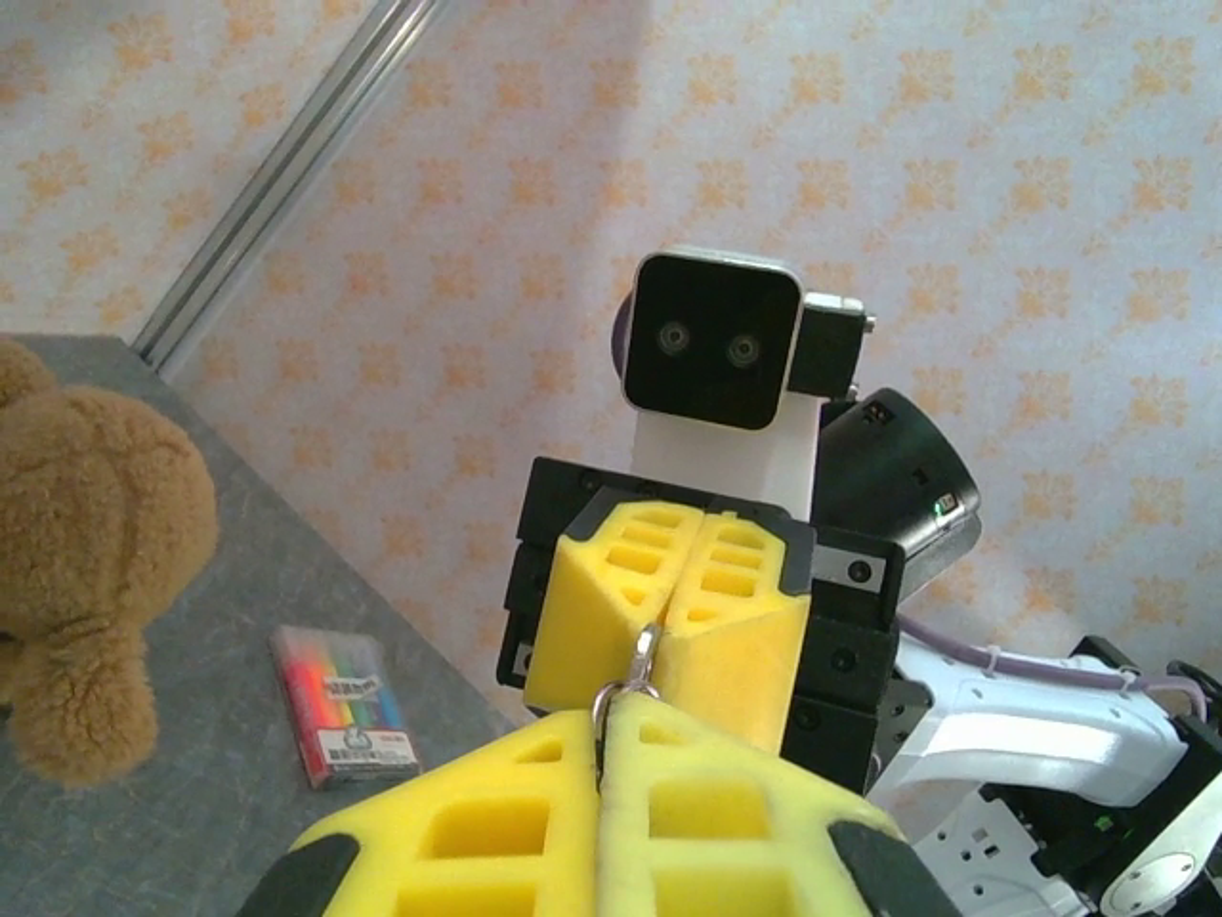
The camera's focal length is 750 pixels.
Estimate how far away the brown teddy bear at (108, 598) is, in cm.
32.8
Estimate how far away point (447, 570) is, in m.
0.817
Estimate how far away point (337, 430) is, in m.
0.816
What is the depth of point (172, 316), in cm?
80.2
